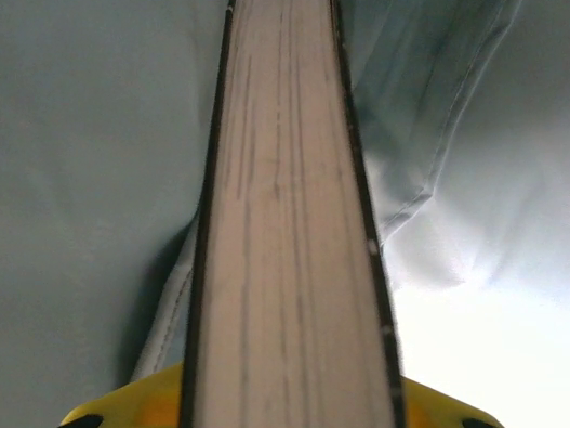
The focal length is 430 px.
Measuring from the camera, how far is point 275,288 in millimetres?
61

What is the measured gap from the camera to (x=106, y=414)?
0.206 ft

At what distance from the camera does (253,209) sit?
0.067 meters

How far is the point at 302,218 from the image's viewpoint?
65 millimetres

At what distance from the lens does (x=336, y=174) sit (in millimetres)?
68

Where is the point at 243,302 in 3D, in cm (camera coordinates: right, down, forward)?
(-0.6, 1.3, 6.0)

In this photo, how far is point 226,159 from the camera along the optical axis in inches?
2.85

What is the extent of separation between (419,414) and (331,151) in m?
0.044

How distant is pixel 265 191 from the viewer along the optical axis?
0.068 m

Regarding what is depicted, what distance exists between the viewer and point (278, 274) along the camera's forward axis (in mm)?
61

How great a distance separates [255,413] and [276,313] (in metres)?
0.013

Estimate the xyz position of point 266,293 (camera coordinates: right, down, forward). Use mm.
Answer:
(-3, 11, 60)

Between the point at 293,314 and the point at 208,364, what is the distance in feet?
0.043

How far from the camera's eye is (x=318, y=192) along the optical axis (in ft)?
0.220

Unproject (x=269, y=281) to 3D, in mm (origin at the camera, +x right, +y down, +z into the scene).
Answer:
(-2, 10, 61)
